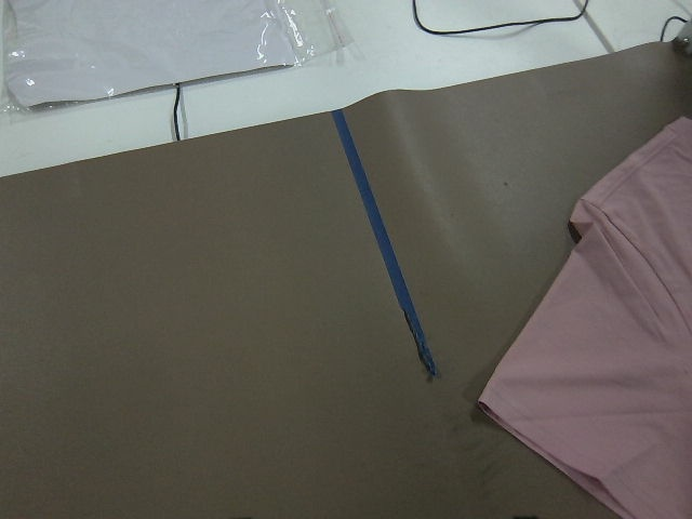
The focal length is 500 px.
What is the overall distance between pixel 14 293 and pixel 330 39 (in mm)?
471

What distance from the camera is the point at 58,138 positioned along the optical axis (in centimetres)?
56.5

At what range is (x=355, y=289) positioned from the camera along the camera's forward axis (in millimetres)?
394

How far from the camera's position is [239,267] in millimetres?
399

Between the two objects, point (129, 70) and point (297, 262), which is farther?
point (129, 70)

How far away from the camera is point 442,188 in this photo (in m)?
0.435

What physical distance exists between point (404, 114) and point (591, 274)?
21.5cm

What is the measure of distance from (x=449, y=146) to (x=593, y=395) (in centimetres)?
23.6

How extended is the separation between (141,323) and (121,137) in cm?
28.6

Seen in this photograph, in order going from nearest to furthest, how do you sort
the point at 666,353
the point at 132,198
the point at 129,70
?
the point at 666,353 < the point at 132,198 < the point at 129,70

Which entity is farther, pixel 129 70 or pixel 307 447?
pixel 129 70

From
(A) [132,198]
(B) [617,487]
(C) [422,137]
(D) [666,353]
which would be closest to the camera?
(B) [617,487]

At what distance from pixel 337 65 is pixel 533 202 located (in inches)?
12.88

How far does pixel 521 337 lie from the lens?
14.99 inches

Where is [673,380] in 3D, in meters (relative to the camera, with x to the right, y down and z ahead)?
(0.242, 0.087, 0.371)

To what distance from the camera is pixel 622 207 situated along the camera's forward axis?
1.419 ft

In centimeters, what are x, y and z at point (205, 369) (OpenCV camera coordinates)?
(-10.2, 7.7, 36.5)

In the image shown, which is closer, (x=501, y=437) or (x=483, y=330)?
(x=501, y=437)

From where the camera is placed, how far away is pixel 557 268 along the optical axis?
407mm

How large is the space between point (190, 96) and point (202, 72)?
0.125ft

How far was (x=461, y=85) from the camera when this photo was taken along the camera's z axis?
1.593 feet

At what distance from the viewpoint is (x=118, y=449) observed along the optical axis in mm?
341

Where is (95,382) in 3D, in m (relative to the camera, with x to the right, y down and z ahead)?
(-0.179, 0.086, 0.359)
